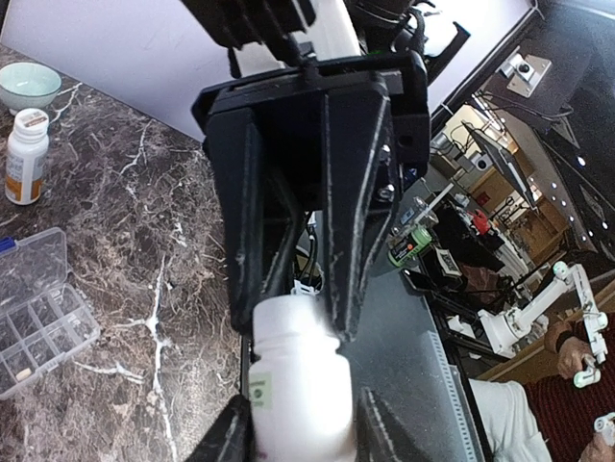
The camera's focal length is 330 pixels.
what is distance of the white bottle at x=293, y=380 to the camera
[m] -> The camera is separated from the white bottle at x=293, y=380 by 0.077 m.
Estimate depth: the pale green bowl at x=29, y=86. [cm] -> The pale green bowl at x=29, y=86 sits 37.0 cm from the camera.
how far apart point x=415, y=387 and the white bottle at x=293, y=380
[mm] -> Going straight from point x=415, y=387 to the white bottle at x=293, y=380 covers 553 mm.
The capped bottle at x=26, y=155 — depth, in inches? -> Measured from the camera, the capped bottle at x=26, y=155 is 10.1 in away.
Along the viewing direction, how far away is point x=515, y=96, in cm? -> From where the picture was taken, point x=515, y=96 is about 63.4 cm away.
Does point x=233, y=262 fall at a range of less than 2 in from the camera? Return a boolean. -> False
